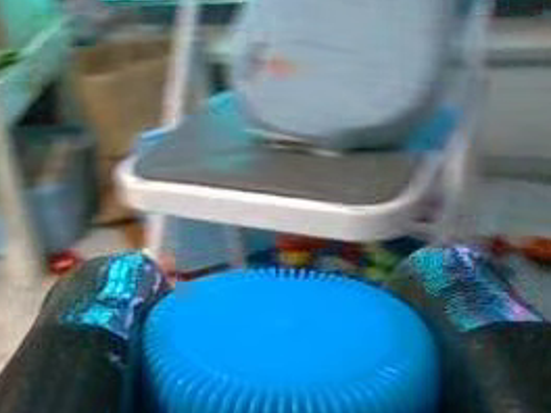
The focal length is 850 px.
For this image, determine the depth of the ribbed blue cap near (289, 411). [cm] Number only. 6.8
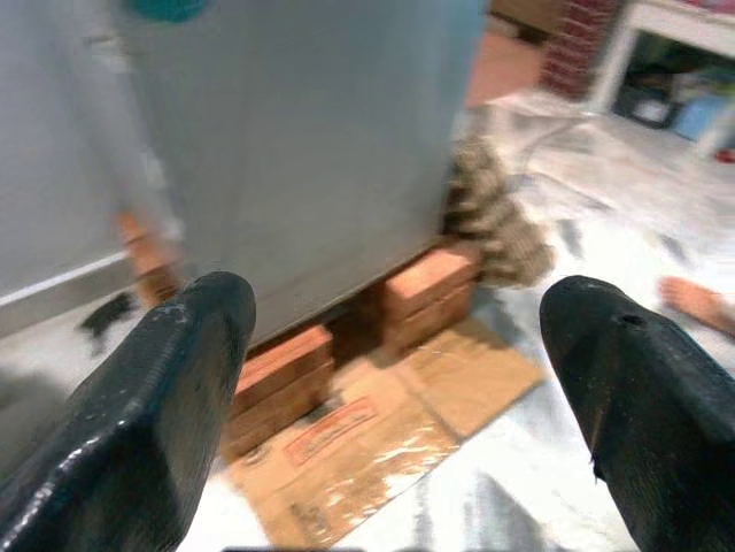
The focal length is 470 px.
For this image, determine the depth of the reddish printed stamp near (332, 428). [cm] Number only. 85.2
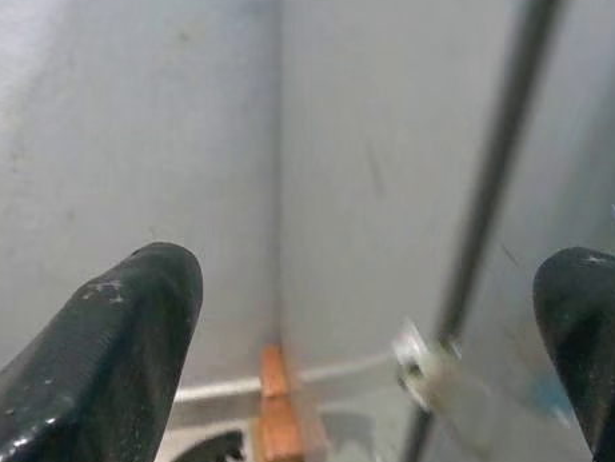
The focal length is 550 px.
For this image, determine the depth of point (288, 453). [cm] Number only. 70.5
